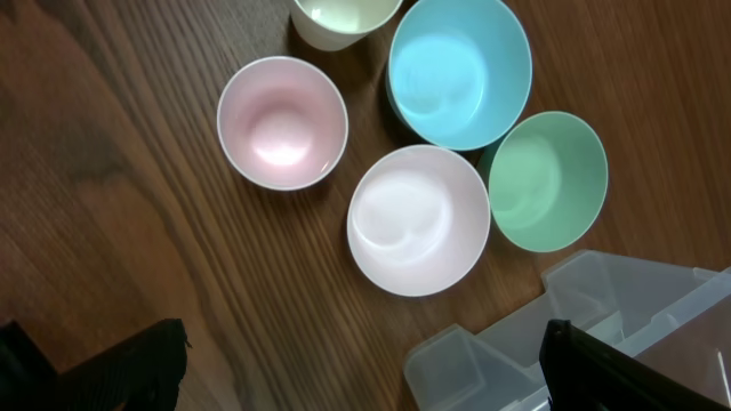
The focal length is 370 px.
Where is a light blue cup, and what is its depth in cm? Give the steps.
Pixel: (460, 66)
Opposite edges: (388, 75), (531, 75)
Span in the image = 531 − 388 = 143 px
True span ≈ 11.4 cm
Distance = focal length × true span / span in the image = 370 × 11.4 / 143 = 29.5 cm
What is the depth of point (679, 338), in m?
0.437
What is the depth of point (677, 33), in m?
0.380
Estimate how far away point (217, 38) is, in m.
0.277
